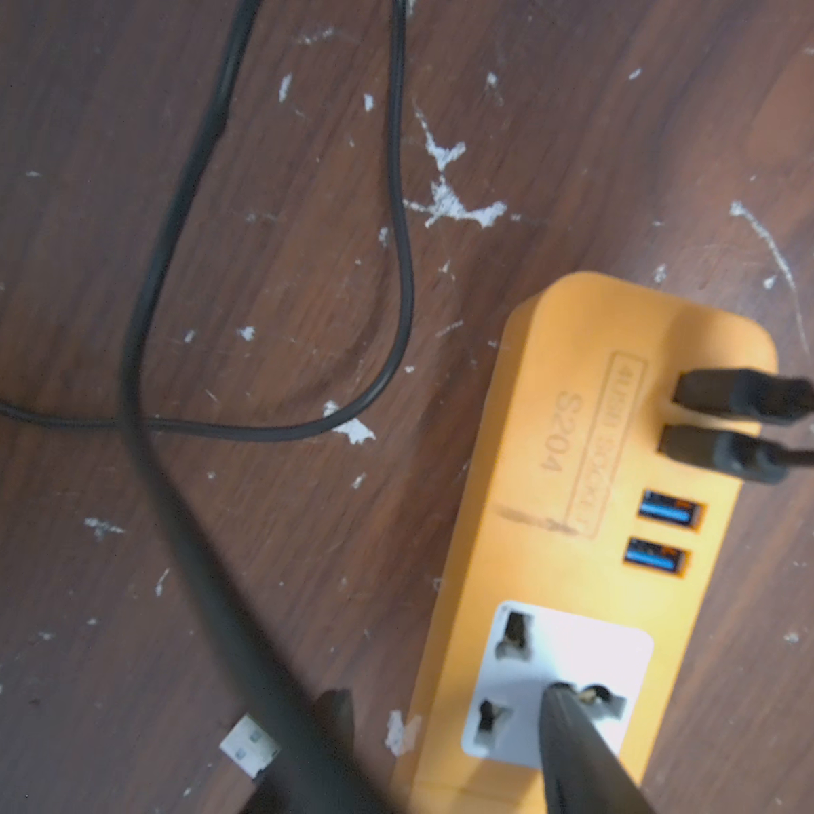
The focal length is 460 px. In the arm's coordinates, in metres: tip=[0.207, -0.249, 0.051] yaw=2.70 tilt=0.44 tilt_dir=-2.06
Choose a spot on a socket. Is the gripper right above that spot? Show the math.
Socket: at (600, 648)
Where the gripper would land: (440, 683)
Offset right in the picture ≈ 0.032 m
Offset up in the picture ≈ 0.007 m
Picture right, in the arm's axes = (cos(yaw), sin(yaw)) = (cos(2.70), sin(2.70)) = (-0.904, 0.427)
Picture up, in the arm's axes = (-sin(yaw), cos(yaw)) = (-0.427, -0.904)
Move = offset right × picture right + offset up × picture up = 0.032 × (-0.904, 0.427) + 0.007 × (-0.427, -0.904) = (-0.032, 0.007) m
Goal = tip + move = (0.207, -0.249) + (-0.032, 0.007) = (0.175, -0.242) m
Length of the move = √((-0.032)² + 0.007²) = 0.033 m
Lined up (within 0.02 m)? 0.033 ≥ 0.02, so no
